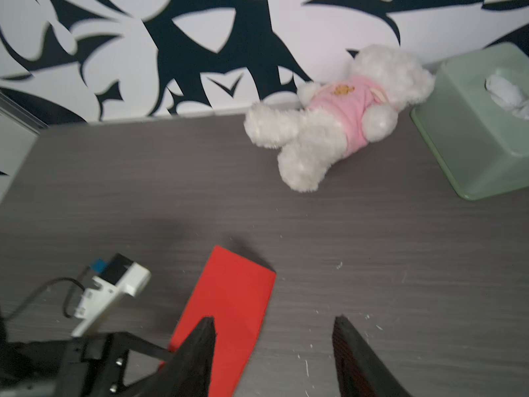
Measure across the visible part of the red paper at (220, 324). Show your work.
Real size ≈ 10.7 cm
Endpoints: (185, 308), (255, 341)
Apparent size = √((255 − 185)² + (341 − 308)²) = 77 px
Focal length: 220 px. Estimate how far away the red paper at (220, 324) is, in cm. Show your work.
Depth = focal length × real size / apparent size = 220 × 10.7 / 77 = 30.6 cm
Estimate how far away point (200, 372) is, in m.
0.081
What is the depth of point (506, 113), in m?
0.294
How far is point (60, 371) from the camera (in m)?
0.204
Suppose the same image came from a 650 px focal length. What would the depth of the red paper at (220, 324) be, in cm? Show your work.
Depth = focal length × real size / apparent size = 650 × 10.7 / 77 = 90.3 cm
